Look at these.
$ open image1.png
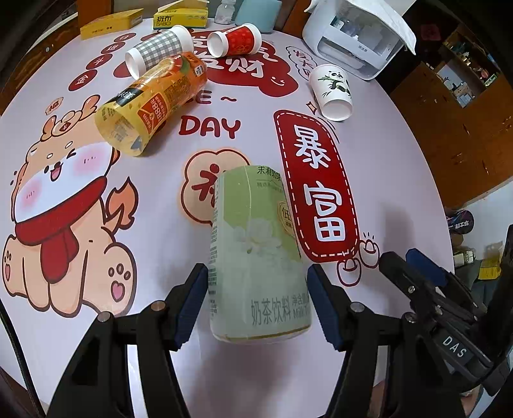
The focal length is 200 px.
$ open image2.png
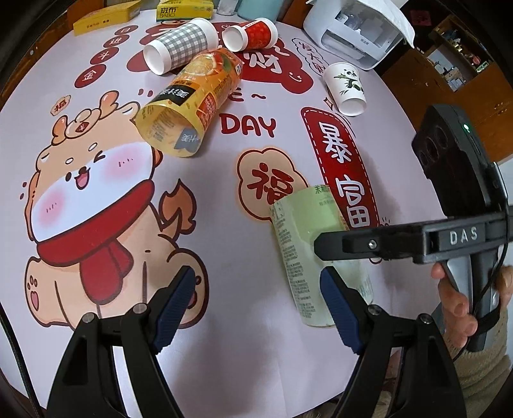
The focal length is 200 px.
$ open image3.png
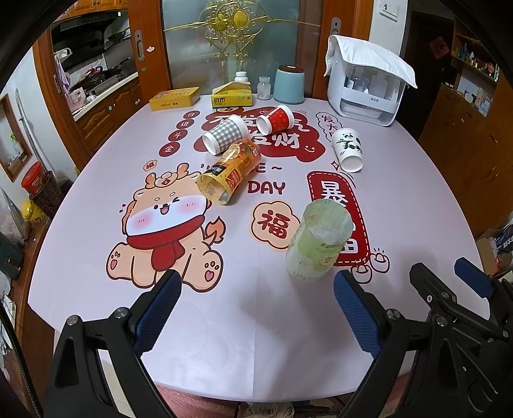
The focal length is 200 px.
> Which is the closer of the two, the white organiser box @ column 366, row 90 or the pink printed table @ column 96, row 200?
the pink printed table
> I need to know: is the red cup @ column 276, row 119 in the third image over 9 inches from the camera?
yes
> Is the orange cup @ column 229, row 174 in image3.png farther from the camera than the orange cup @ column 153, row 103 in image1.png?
yes
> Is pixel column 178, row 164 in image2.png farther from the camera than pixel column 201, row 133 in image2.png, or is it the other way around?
pixel column 178, row 164 in image2.png
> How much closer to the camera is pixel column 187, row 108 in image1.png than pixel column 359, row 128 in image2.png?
3.7 inches
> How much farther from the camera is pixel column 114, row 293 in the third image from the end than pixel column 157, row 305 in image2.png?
1.8 inches
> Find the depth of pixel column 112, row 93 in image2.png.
6.4 inches
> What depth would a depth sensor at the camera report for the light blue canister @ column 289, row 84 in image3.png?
21.4 inches
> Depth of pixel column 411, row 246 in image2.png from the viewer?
2.9 inches
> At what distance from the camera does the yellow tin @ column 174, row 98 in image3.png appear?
22.5 inches
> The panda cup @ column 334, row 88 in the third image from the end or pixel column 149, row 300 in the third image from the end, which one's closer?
pixel column 149, row 300 in the third image from the end
